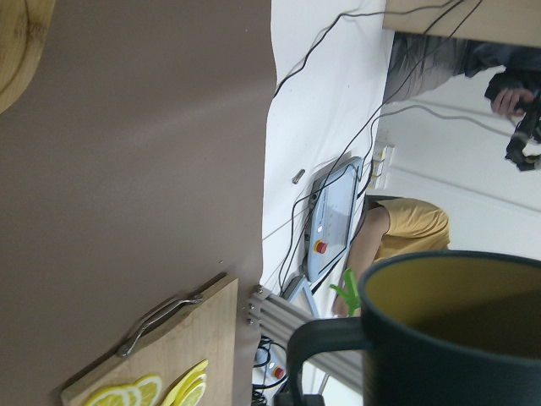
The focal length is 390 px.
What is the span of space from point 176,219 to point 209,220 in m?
0.056

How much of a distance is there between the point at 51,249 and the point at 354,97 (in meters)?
0.807

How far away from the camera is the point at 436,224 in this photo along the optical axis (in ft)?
4.489

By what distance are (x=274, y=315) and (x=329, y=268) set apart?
0.558 m

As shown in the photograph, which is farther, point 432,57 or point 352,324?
point 432,57

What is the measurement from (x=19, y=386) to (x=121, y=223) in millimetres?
160

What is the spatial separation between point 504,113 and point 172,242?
96.3cm

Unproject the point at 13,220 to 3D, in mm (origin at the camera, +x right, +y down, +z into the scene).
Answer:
(-186, 11, 284)

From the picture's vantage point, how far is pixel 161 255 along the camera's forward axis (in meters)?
0.426

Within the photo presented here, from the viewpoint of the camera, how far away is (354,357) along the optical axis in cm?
52.4

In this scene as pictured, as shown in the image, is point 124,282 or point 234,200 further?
point 234,200

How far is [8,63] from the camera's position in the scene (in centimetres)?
24.2

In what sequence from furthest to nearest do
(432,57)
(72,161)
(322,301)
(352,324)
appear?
(322,301) → (432,57) → (72,161) → (352,324)

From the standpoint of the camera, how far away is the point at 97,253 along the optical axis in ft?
1.167

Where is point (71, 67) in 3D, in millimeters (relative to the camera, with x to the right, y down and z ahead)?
(-142, -99, 280)

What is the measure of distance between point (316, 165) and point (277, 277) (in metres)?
0.279

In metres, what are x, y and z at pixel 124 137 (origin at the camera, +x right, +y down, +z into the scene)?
(-0.125, -0.058, 0.337)

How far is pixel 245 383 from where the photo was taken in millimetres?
732

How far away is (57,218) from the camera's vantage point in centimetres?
31.2

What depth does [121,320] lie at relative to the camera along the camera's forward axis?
409 mm

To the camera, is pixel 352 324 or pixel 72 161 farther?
pixel 72 161

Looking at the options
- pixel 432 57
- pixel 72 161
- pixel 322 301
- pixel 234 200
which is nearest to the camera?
pixel 72 161

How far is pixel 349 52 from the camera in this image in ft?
2.823
